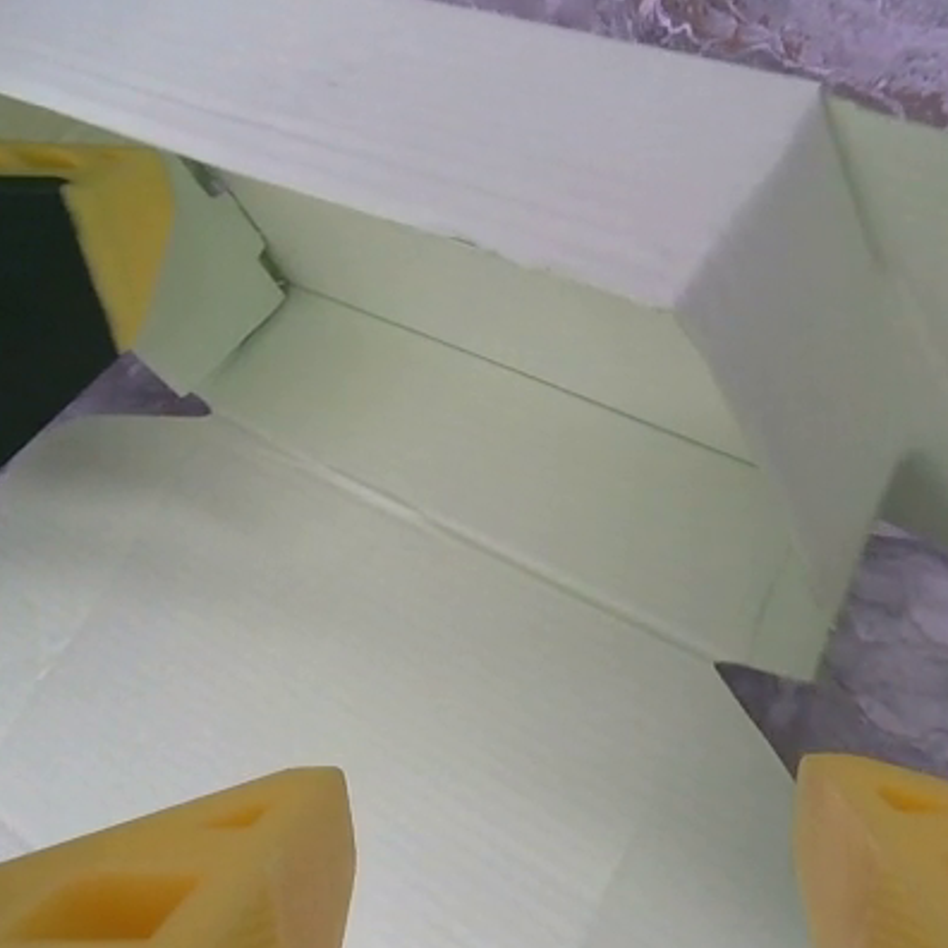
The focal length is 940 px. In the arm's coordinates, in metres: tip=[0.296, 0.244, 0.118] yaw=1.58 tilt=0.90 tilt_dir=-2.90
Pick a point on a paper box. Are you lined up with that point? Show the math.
Paper box: at (501, 484)
Spot straight below the gripper: (715, 838)
Gap right in the image ~ -0.044 m
Gap up in the image ~ 0.078 m
Image right, in the arm's axes = (cos(yaw), sin(yaw)) = (cos(1.58), sin(1.58)) = (-0.009, 1.000)
Image up, in the arm's axes = (-sin(yaw), cos(yaw)) = (-1.000, -0.009)
Move = gap right * image right + gap up * image up = -0.044 * (-0.009, 1.000) + 0.078 * (-1.000, -0.009) = (-0.078, -0.045) m
New position = tip + move = (0.296, 0.244) + (-0.078, -0.045) = (0.218, 0.199) m
Length of the move = sqrt((-0.078)**2 + (-0.045)**2) = 0.090 m
Lined up (within 0.02 m)? 0.090 >= 0.02, so no
